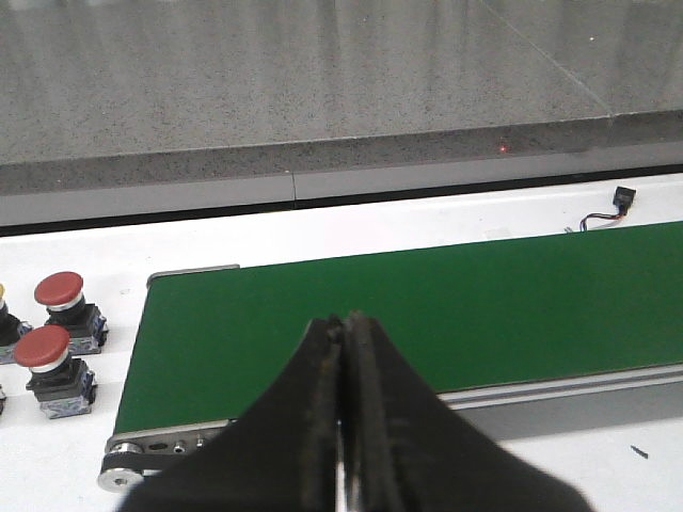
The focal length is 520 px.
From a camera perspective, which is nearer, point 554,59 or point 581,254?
point 581,254

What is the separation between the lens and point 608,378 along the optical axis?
364 millimetres

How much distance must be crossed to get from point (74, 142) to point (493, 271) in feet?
1.556

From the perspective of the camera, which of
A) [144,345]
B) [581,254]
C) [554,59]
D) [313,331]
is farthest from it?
[554,59]

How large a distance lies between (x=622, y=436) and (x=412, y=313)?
0.181 meters

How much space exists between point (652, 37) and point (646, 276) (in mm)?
567

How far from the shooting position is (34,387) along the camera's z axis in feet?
1.329

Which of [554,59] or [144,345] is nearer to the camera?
[144,345]

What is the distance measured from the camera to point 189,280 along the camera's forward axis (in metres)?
0.451

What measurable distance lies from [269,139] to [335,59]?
256 millimetres

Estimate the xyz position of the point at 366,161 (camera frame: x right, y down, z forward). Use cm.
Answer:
(2.8, -8.3, 60.9)

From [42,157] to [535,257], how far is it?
1.689 feet

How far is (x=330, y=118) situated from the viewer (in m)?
0.624

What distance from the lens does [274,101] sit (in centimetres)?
66.6

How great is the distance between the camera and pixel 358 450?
86 millimetres

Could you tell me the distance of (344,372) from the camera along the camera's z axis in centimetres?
10.6

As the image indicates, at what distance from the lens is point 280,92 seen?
69.0cm

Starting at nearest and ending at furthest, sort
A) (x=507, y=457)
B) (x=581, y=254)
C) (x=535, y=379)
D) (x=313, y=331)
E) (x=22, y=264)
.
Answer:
(x=507, y=457), (x=313, y=331), (x=535, y=379), (x=581, y=254), (x=22, y=264)

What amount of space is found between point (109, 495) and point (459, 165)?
48.9 cm

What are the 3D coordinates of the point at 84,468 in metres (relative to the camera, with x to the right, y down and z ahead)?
(-0.193, 0.177, 0.394)

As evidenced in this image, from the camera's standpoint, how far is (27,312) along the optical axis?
523 millimetres

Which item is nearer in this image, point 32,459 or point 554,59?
point 32,459

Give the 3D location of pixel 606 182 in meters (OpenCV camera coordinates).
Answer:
(0.334, -0.062, 0.666)
